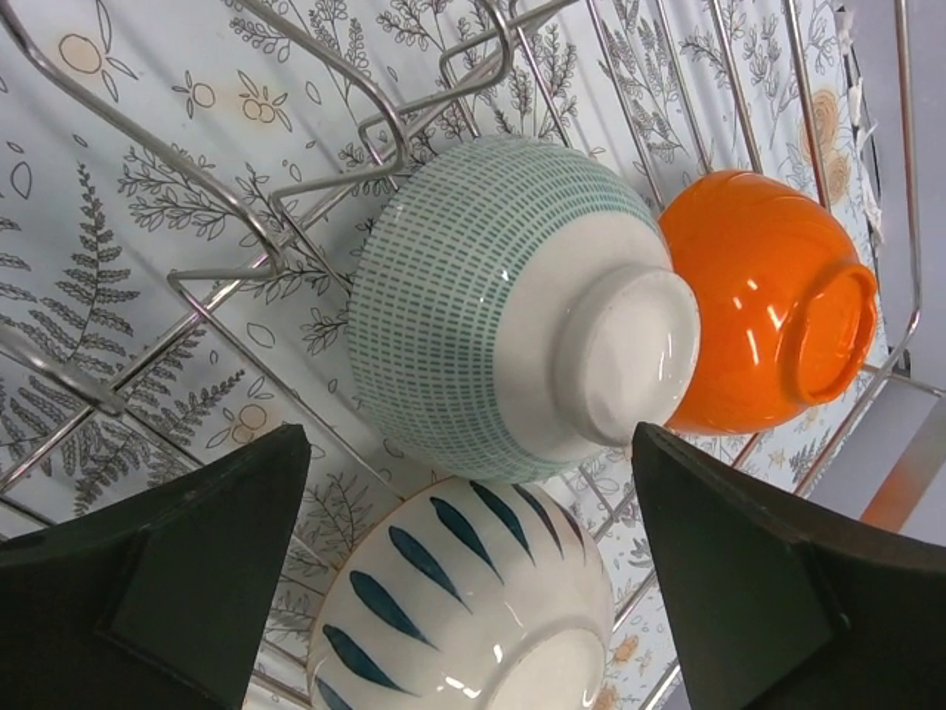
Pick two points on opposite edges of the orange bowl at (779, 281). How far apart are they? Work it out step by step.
True span ≈ 9.7 cm
Edges: (764, 177), (775, 424)
Span in the image = √((775 - 764)² + (424 - 177)²) = 247 px
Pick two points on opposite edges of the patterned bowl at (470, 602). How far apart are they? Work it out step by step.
True span ≈ 9.4 cm
Edges: (328, 593), (611, 593)
Span in the image = 611 - 328 = 283 px
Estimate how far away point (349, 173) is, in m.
0.182
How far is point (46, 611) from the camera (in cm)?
6.0
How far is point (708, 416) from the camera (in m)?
0.230
